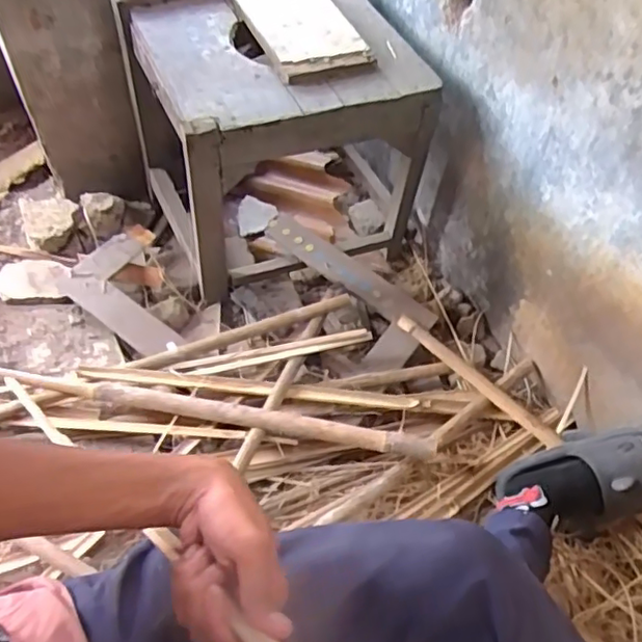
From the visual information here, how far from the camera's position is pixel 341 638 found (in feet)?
1.64

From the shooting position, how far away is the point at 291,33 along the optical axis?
1.05 metres

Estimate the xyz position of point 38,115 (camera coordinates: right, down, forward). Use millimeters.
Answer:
(-541, -397, 1244)

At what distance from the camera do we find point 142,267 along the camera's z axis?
121.8 centimetres

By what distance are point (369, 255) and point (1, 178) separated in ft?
2.54

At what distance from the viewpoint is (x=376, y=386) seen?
3.612ft

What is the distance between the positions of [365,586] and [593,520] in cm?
57.1

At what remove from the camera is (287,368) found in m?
1.08

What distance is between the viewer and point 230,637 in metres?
0.41

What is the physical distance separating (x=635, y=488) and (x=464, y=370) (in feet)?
1.14

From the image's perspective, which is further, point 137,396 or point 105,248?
point 105,248

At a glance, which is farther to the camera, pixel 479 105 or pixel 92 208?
pixel 92 208

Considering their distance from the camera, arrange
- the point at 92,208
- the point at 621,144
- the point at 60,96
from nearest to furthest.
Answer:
the point at 621,144, the point at 60,96, the point at 92,208

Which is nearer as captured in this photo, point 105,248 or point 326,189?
point 105,248

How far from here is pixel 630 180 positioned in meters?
0.79

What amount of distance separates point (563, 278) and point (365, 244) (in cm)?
42.9

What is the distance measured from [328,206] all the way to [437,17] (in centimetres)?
48.7

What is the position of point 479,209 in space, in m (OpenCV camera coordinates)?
(0.291, -0.205, 1.129)

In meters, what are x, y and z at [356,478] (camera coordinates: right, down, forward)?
(0.060, 0.253, 1.022)

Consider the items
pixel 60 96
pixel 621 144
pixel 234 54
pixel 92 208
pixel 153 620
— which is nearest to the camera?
pixel 153 620

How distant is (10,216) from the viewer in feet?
4.42

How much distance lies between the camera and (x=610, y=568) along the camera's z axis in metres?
0.93

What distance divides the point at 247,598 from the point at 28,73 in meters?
1.08
